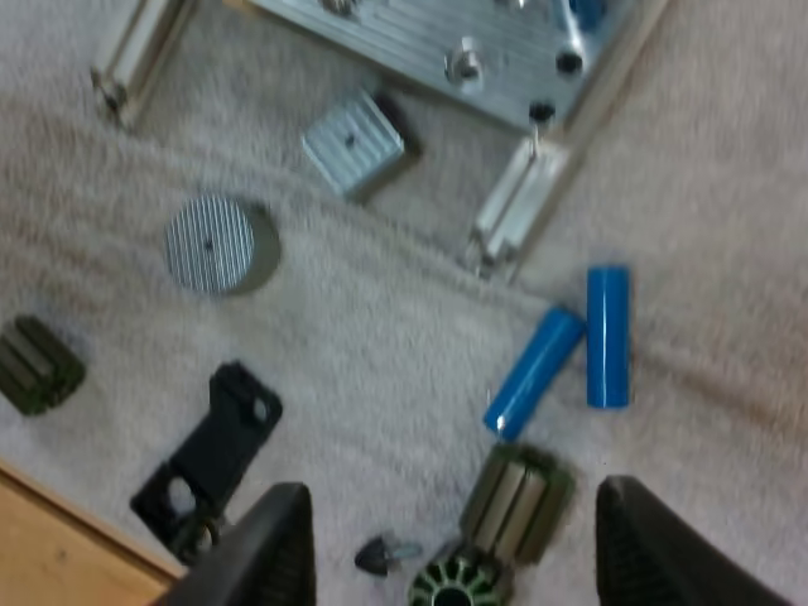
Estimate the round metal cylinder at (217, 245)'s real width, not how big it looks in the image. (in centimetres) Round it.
Roughly 6 cm

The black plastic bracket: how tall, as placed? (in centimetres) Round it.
Roughly 2 cm

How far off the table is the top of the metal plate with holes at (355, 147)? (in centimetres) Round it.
Roughly 3 cm

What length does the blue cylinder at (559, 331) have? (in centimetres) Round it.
Roughly 6 cm

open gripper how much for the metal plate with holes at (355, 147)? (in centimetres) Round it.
Roughly 4 cm

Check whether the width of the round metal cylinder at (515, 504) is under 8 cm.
Yes

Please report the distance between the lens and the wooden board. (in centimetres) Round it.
Roughly 43 cm

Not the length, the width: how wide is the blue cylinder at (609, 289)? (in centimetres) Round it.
Roughly 2 cm

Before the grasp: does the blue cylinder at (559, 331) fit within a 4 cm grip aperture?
Yes

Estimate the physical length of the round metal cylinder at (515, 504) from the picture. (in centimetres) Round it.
Roughly 5 cm

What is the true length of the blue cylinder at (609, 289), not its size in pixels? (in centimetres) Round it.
Roughly 6 cm

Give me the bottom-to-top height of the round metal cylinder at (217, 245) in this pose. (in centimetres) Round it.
Roughly 3 cm

